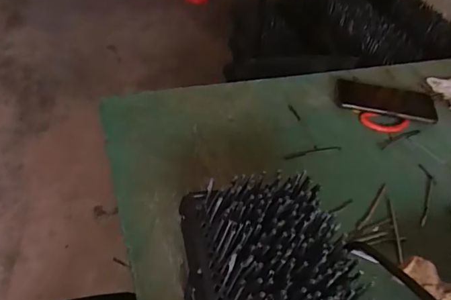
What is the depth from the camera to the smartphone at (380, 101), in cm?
73.0
